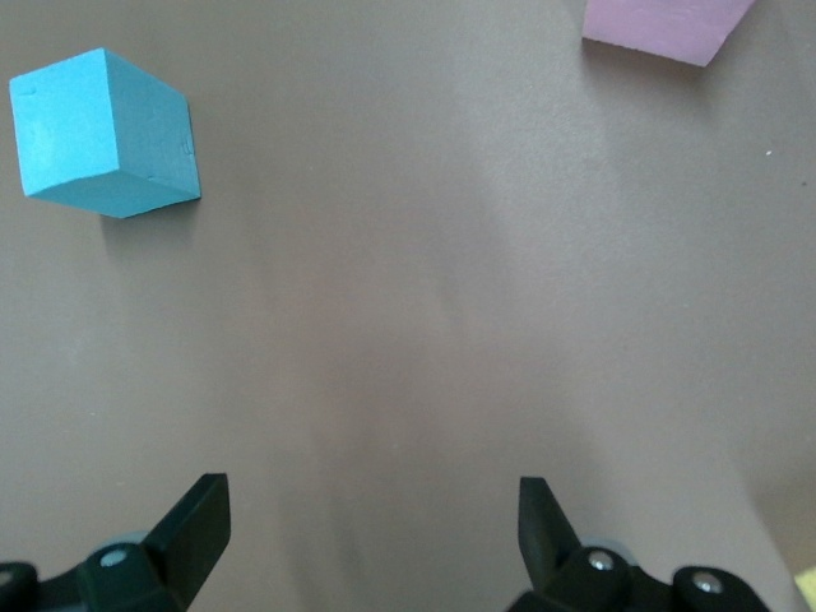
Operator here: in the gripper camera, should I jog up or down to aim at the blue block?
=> up
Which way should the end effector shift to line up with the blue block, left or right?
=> left
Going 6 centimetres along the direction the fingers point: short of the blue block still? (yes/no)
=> yes
